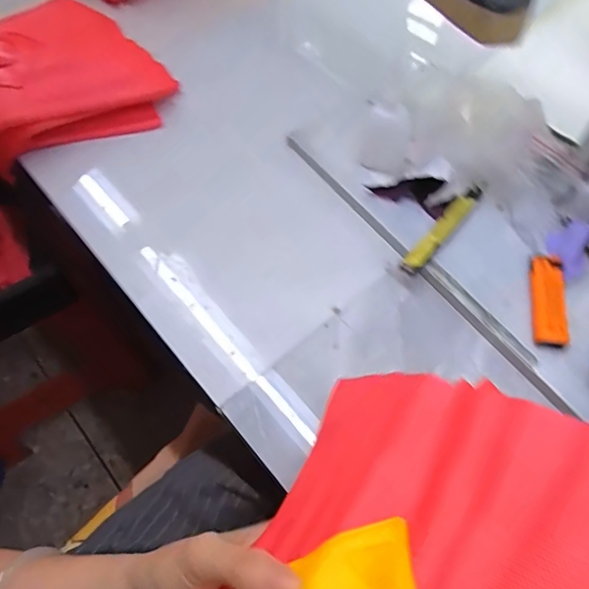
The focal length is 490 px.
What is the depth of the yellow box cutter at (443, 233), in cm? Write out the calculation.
Edges: (477, 187), (406, 272)
Actual size across the view ≈ 9.6 cm
Size in the image = √((477 - 406)² + (272 - 187)²) = 111 px
Depth = focal length · actual size / size in the image = 490 · 9.6 / 111 = 42.4 cm
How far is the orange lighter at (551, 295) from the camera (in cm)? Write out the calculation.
Edges: (545, 255), (551, 346)
Actual size across the view ≈ 7.2 cm
Size in the image = √((551 - 545)² + (346 - 255)²) = 91 px
Depth = focal length · actual size / size in the image = 490 · 7.2 / 91 = 38.8 cm
